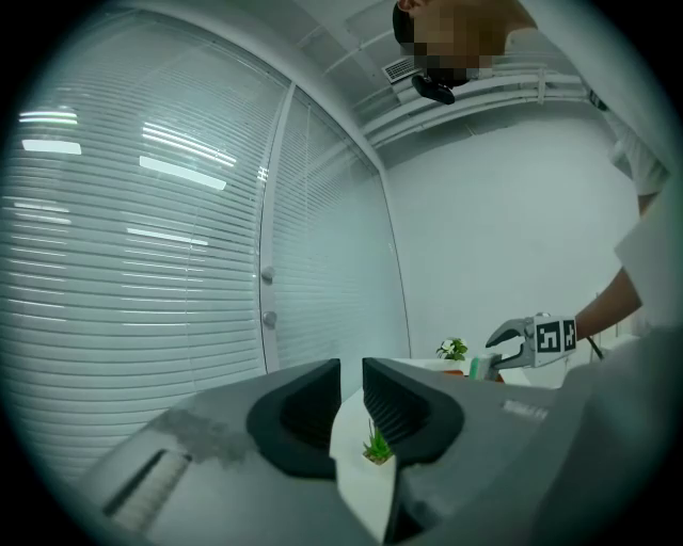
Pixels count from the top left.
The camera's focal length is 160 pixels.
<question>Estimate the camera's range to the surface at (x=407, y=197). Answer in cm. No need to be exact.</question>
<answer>121 centimeters.</answer>
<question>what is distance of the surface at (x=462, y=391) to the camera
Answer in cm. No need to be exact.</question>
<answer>5 centimeters.</answer>
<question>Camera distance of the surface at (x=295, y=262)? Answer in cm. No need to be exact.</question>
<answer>44 centimeters.</answer>
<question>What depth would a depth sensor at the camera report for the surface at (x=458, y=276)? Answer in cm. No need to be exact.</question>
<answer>93 centimeters.</answer>
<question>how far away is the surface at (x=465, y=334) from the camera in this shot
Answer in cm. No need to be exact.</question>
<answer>86 centimeters.</answer>
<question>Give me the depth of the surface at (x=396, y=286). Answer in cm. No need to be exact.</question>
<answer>103 centimeters.</answer>
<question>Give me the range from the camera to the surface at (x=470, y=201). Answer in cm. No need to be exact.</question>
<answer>90 centimeters.</answer>
